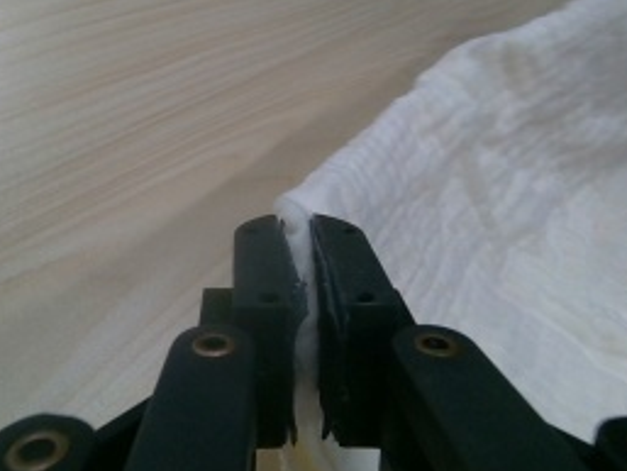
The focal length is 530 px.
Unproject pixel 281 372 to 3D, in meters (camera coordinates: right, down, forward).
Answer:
(-0.005, 0.021, 0.080)

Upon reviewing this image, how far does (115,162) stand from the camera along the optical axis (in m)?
0.188

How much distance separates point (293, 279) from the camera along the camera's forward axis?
9.0 centimetres

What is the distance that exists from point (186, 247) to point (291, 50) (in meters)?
0.144

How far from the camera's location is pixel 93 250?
6.42 inches

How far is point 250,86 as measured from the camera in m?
0.244

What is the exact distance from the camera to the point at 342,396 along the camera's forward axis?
3.18 inches

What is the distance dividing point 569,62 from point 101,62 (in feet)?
0.634

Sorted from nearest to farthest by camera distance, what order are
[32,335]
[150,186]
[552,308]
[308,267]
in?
[308,267]
[32,335]
[150,186]
[552,308]

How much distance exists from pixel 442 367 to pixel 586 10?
20.1 cm

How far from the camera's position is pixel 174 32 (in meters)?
0.250

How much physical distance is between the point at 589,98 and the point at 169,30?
0.628 ft

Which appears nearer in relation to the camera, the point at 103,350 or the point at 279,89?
the point at 103,350

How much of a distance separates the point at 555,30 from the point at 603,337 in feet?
0.388

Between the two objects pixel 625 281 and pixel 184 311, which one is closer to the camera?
pixel 184 311

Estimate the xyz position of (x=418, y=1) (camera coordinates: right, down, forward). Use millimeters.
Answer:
(70, -159, 368)

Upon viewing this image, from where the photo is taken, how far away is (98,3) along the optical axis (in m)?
0.245

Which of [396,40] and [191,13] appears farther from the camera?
[396,40]

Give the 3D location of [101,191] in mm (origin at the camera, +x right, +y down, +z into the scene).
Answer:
(-75, -15, 178)

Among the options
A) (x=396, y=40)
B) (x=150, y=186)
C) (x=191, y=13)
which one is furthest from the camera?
(x=396, y=40)

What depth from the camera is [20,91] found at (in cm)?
19.3

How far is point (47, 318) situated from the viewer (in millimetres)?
145

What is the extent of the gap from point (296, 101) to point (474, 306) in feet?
0.396
